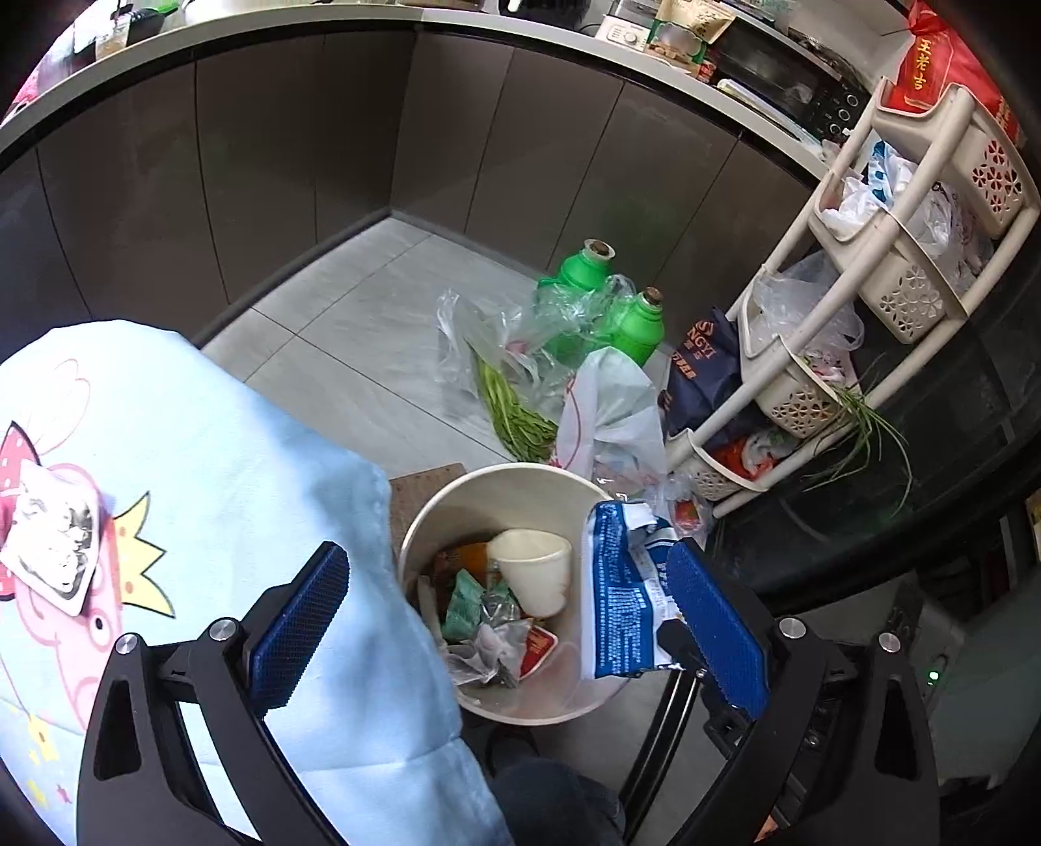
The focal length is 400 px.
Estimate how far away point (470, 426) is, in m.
0.888
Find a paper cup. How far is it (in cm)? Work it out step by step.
Position in the image: (534, 573)
Edges: (509, 586), (571, 545)
Span in the image = √((571 - 509)² + (586 - 545)²) = 74 px
Real span ≈ 7.5 cm
Distance = focal length × real span / span in the image = 400 × 7.5 / 74 = 40.5 cm
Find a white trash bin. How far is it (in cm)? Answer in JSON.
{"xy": [456, 495], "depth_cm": 29.8}
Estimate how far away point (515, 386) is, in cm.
90.6
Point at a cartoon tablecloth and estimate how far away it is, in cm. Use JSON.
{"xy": [196, 456], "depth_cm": 15.2}
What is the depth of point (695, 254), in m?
0.907
